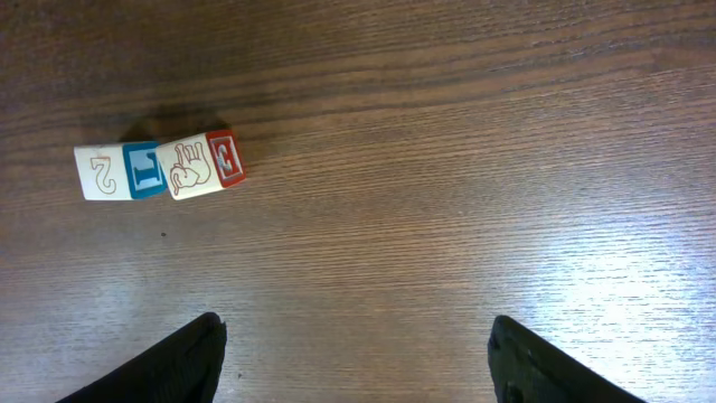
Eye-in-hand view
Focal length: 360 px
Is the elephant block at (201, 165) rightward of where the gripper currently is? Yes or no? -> No.
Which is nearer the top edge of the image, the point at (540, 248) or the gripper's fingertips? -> The point at (540, 248).
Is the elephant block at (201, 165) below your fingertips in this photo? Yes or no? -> No.
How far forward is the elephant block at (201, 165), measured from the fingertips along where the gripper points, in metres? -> 0.104
